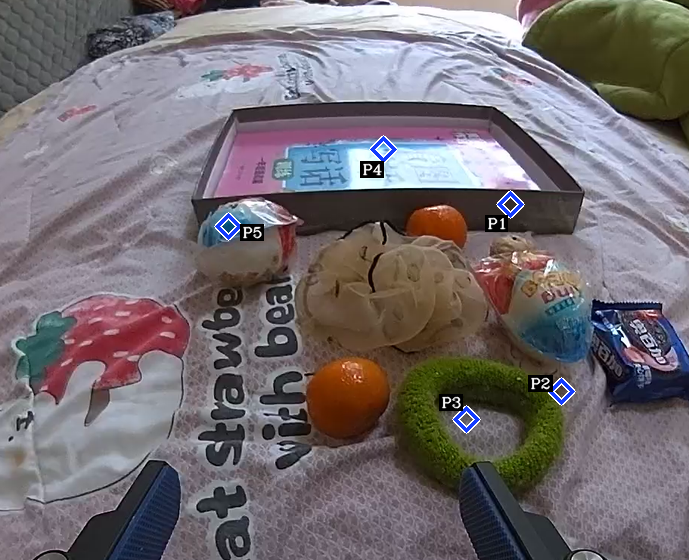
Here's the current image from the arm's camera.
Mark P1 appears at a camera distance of 0.335 m.
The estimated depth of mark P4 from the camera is 0.458 m.
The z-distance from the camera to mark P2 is 0.226 m.
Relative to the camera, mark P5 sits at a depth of 0.254 m.
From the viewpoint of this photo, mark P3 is 0.206 m away.
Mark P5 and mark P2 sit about 0.202 m from each other.
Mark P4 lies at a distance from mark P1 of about 0.167 m.
